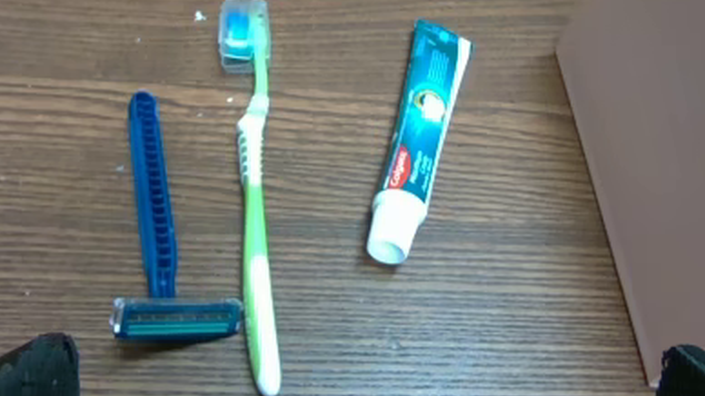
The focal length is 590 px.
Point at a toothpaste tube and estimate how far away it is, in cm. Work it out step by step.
Location: (418, 140)
Edges: (393, 140), (440, 151)
Apparent size = sqrt((440 - 393)^2 + (151 - 140)^2) = 48 px
Actual size: about 2.1 cm
Depth = focal length * actual size / apparent size = 590 * 2.1 / 48 = 25.8 cm
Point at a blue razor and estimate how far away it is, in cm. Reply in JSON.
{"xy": [155, 227], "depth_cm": 21.8}
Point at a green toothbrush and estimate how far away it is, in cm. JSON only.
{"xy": [251, 220], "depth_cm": 23.0}
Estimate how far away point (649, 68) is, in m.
0.23
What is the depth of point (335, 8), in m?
0.32
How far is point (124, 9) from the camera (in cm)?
30.0
